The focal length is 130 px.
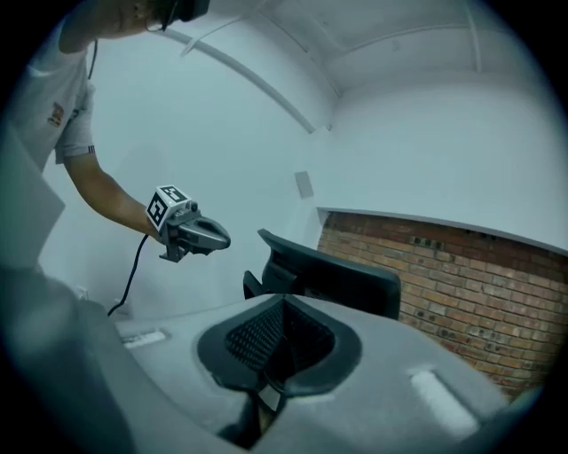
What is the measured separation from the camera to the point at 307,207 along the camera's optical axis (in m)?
1.171

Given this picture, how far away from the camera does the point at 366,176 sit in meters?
0.911

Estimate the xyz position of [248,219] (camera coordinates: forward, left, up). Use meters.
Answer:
(0.952, 0.268, 0.050)

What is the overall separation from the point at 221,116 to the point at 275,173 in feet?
1.886

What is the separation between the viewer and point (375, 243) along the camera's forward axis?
2.807ft

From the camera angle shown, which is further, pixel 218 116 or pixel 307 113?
pixel 307 113

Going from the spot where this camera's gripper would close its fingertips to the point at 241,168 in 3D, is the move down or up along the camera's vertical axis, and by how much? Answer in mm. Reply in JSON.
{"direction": "up", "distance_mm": 451}

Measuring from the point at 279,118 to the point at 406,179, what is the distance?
3.604 feet

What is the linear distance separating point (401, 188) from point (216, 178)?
3.985ft

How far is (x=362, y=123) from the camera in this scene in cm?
101.7

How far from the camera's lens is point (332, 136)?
3.997 feet

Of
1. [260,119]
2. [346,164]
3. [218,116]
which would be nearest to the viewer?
[218,116]

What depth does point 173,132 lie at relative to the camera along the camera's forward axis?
1.802 feet

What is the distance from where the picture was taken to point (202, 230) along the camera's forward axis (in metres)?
0.245

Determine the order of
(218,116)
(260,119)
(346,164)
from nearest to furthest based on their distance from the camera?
(218,116), (260,119), (346,164)

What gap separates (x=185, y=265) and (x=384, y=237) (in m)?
1.332

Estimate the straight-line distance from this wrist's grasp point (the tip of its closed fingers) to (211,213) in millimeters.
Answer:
830

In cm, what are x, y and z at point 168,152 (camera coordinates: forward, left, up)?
(56.1, 66.7, 42.5)

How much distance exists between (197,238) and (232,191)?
689 mm

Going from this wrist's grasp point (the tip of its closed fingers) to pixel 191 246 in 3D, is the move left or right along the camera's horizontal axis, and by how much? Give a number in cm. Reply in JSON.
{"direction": "left", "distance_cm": 19.2}

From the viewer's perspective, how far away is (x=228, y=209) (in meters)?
0.854

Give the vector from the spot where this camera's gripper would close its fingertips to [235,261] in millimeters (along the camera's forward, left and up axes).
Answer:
(819, 351, -200)

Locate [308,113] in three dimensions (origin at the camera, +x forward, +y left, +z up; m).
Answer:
(1.080, -0.231, 1.119)

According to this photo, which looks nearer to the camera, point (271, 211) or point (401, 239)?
point (401, 239)

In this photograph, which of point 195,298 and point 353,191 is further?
point 353,191

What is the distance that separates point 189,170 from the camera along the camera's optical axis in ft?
2.167

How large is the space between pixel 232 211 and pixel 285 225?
1.579 feet
